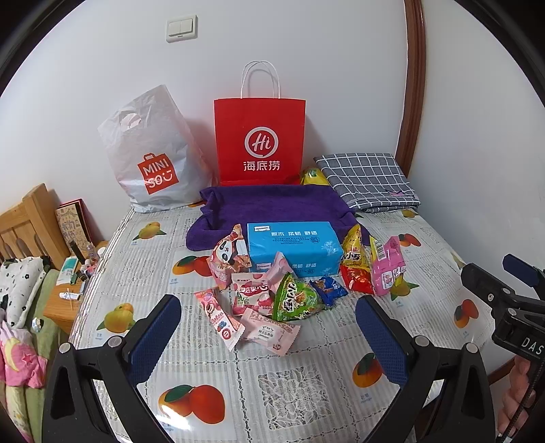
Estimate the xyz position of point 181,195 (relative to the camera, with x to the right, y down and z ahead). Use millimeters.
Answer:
(-226, -106, 503)

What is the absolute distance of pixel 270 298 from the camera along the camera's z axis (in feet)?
0.973

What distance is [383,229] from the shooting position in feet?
1.560

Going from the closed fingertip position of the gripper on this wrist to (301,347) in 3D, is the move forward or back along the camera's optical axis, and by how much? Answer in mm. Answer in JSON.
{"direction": "forward", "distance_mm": 122}

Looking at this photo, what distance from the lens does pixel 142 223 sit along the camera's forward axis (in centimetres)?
46.6

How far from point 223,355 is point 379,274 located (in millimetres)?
274

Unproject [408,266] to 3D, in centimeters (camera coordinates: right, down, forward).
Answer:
(29.9, 6.5, 37.4)

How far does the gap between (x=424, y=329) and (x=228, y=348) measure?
315mm

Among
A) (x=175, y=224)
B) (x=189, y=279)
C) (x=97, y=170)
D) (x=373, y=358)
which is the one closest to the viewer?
(x=373, y=358)

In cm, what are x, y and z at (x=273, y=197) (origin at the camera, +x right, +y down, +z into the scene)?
(1.3, -10.6, 56.2)

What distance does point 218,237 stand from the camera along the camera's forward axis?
15.41 inches

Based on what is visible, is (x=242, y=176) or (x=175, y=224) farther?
(x=242, y=176)

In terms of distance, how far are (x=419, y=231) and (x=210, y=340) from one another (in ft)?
1.876

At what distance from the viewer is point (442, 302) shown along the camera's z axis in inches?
11.31

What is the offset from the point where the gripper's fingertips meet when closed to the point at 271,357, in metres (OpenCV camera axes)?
(0.004, 0.122, 0.110)

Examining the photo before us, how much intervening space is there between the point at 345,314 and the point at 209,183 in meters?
0.465

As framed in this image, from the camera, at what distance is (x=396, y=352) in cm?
6.2

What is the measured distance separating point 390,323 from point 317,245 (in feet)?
0.848

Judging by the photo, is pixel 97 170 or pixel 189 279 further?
pixel 97 170

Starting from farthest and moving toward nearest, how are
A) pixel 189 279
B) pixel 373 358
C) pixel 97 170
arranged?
pixel 97 170, pixel 189 279, pixel 373 358

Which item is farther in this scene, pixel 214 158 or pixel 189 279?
pixel 214 158

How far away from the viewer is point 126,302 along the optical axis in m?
0.286

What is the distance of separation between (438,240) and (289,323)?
1.589ft

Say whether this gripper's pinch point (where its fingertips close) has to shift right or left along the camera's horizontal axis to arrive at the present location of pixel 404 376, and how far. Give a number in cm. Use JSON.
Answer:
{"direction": "right", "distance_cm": 5.1}

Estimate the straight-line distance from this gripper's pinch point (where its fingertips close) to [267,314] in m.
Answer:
0.172

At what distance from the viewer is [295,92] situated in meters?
0.516

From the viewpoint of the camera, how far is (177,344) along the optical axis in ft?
0.799
